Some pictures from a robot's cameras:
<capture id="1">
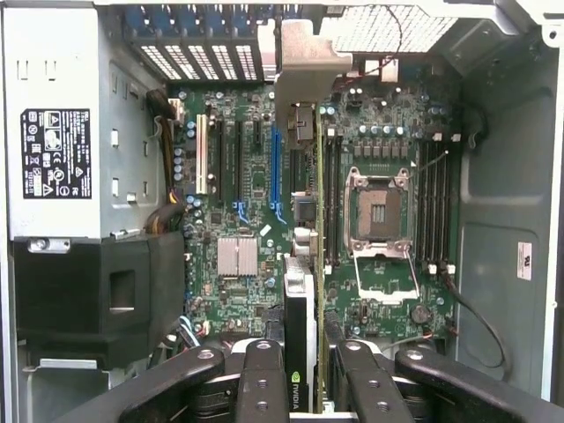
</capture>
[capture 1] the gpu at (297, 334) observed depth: 12.2 centimeters
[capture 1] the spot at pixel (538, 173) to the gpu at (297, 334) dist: 25.9 centimeters
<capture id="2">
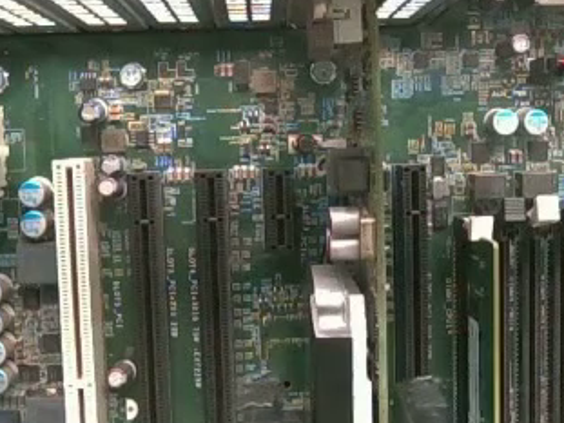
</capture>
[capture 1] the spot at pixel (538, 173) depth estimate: 27.2 centimeters
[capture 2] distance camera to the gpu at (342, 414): 15.9 centimeters
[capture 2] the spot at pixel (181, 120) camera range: 22.1 centimeters
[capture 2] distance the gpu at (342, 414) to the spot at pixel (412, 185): 8.6 centimeters
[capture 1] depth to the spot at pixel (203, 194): 39.2 centimeters
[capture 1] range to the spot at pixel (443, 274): 37.7 centimeters
